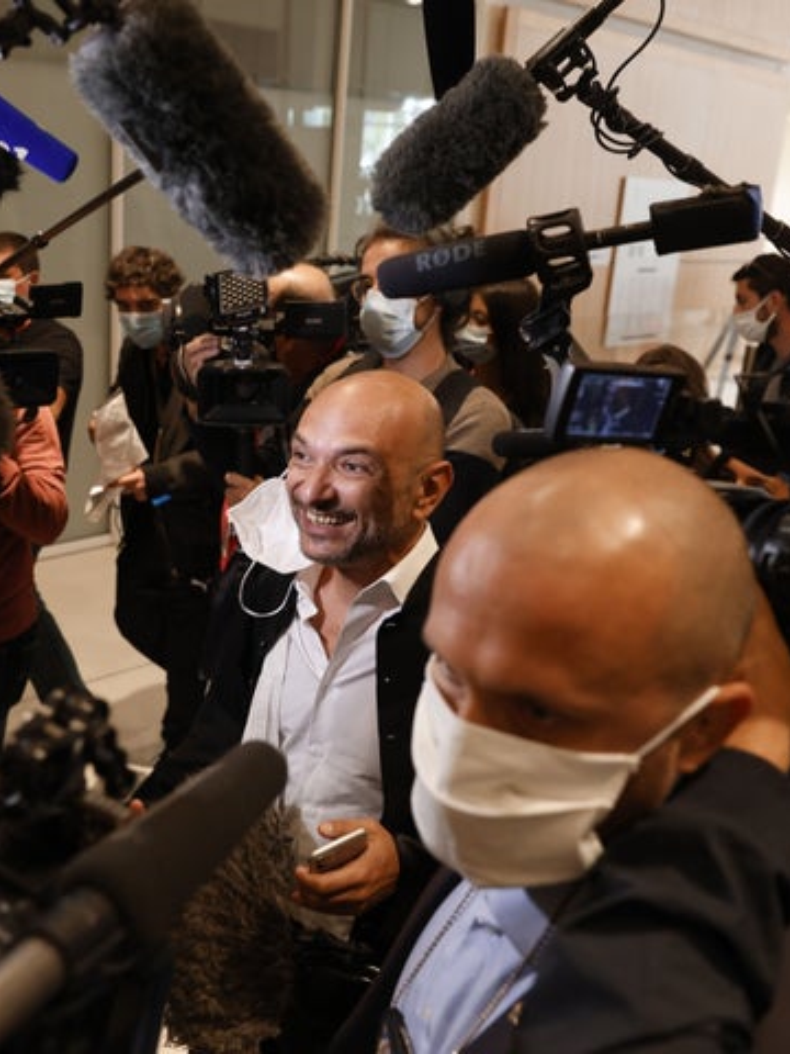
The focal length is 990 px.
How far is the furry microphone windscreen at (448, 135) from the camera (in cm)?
136.9
